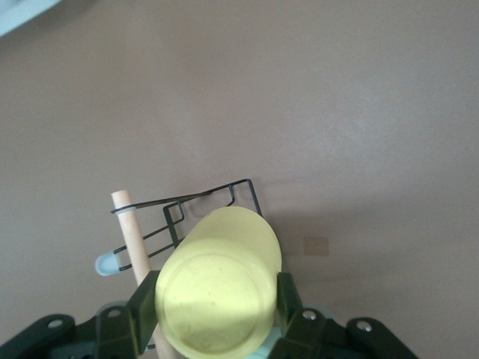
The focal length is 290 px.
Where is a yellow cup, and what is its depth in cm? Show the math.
Pixel: (220, 288)
Edge pixels: (158, 275), (276, 290)
Span in pixels = √((276 − 158)² + (290 − 275)²) = 119 px
Real span ≈ 5.5 cm
Distance from the camera = focal length × real span / span in pixels = 290 × 5.5 / 119 = 13.4 cm
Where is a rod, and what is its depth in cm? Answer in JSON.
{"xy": [131, 235], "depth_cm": 22.9}
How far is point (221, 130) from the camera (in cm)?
38.7
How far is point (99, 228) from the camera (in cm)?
44.6
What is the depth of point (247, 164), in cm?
37.8
